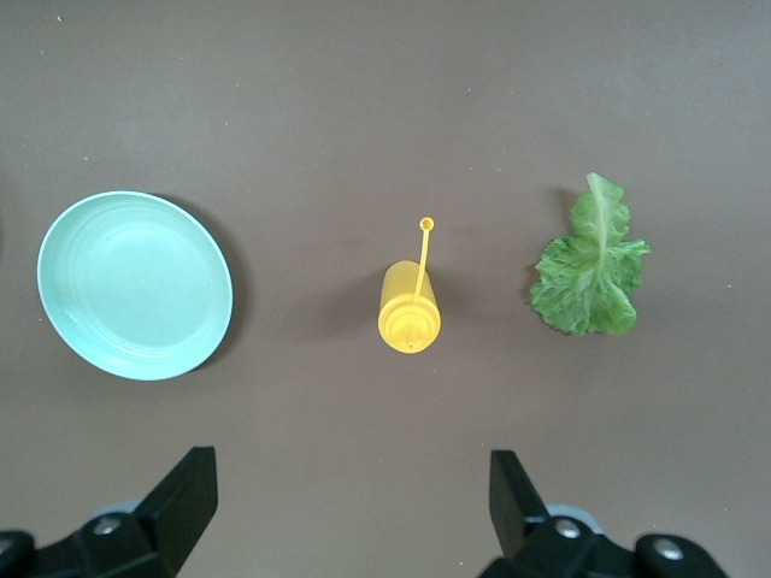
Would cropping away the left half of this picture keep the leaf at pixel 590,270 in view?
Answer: yes
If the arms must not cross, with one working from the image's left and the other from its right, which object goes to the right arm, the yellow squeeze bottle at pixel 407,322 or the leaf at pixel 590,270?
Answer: the leaf
